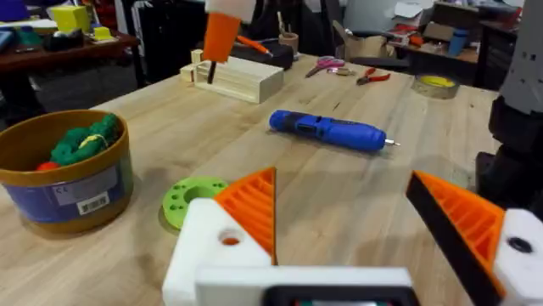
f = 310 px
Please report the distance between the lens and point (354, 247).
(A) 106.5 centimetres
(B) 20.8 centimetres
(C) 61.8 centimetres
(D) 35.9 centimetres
(D) 35.9 centimetres
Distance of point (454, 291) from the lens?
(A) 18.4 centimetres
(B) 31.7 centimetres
(B) 31.7 centimetres
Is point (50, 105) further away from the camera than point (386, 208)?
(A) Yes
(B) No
(A) Yes
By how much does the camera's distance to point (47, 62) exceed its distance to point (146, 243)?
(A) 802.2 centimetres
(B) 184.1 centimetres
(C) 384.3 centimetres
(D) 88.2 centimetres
(D) 88.2 centimetres
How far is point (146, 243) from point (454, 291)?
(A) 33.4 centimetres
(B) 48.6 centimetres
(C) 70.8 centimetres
(A) 33.4 centimetres
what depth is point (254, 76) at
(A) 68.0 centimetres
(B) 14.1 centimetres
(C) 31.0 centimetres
(A) 68.0 centimetres
